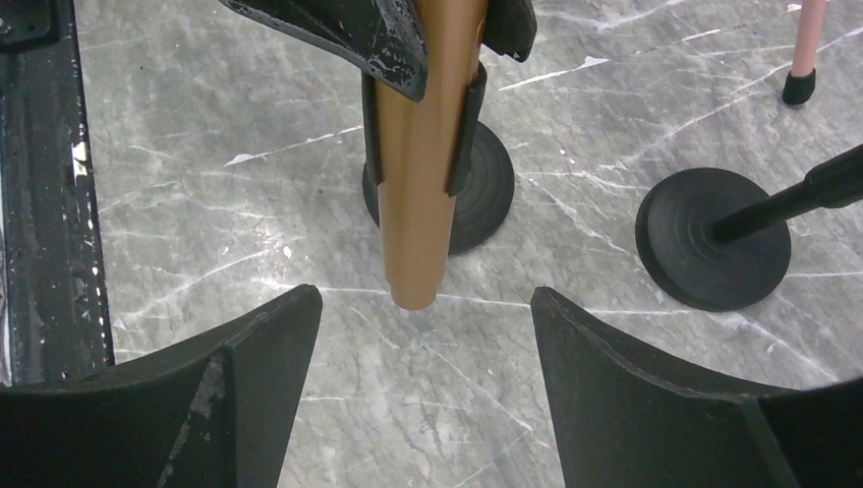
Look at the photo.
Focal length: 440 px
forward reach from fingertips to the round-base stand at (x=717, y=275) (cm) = 10.2
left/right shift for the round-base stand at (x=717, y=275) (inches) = right: 8.0
